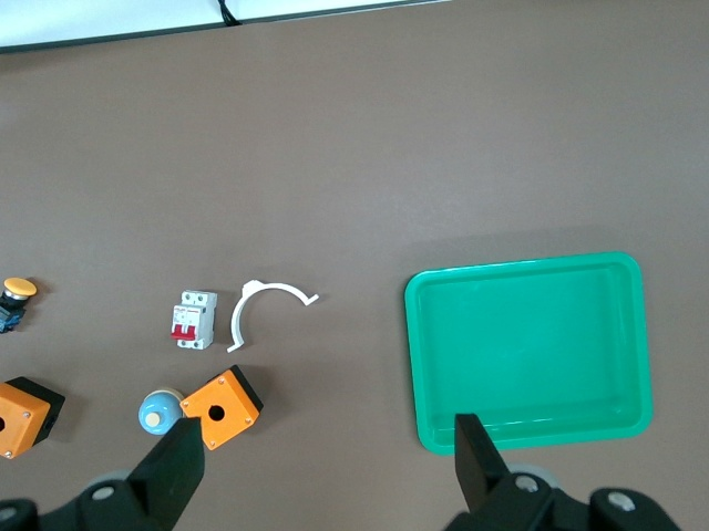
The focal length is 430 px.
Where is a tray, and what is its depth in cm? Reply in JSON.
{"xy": [533, 345], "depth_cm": 62.1}
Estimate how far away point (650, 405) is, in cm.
60.3
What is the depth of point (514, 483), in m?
0.10
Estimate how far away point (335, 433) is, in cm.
63.3
